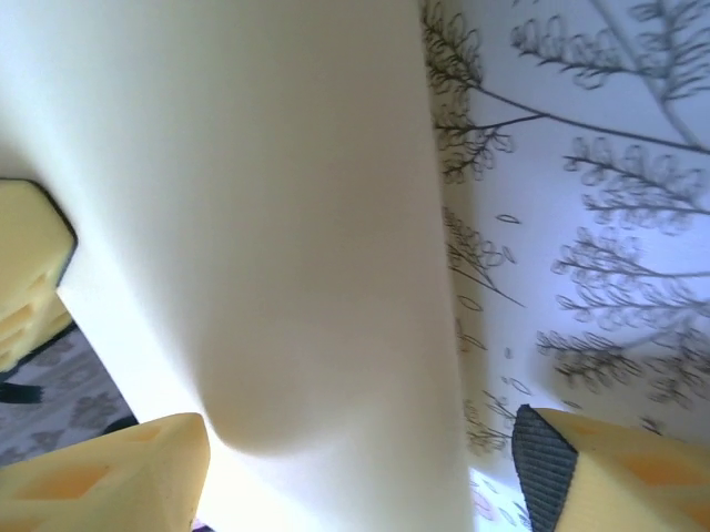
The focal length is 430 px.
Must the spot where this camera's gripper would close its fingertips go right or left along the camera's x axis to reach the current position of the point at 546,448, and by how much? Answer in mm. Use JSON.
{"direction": "right", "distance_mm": 34}

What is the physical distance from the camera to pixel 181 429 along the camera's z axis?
0.081 m

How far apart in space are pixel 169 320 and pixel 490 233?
68mm

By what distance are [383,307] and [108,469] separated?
0.179 ft

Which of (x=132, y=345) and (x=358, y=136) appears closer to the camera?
(x=358, y=136)

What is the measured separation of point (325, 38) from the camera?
0.066m

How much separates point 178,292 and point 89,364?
69.9 cm

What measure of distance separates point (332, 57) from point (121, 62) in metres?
0.033

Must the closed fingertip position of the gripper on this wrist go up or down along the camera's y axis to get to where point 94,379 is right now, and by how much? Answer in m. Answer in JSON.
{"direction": "down", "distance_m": 0.142}

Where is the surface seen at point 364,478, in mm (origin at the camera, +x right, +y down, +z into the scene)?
(2, 53, 107)

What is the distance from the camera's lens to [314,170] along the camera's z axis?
0.074m

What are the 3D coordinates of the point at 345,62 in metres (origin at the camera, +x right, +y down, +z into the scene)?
(-0.002, -0.032, 0.069)

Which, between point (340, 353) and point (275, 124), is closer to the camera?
point (275, 124)

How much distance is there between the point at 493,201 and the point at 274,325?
0.162 feet

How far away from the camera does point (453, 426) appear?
0.378 feet

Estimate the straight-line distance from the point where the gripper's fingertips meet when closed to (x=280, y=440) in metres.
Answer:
0.021

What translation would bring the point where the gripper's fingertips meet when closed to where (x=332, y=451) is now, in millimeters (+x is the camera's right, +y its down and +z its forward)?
(-7, 8, 9)

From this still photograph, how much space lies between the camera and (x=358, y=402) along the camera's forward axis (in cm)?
9.7

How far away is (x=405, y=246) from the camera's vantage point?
8.7 centimetres

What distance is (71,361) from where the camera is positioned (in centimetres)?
63.9

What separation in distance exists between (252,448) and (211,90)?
0.080 metres

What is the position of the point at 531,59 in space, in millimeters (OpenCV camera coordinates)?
(26, -31, 65)

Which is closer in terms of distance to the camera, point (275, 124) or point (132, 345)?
point (275, 124)

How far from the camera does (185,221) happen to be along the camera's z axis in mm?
78

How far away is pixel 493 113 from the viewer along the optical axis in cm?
7.4
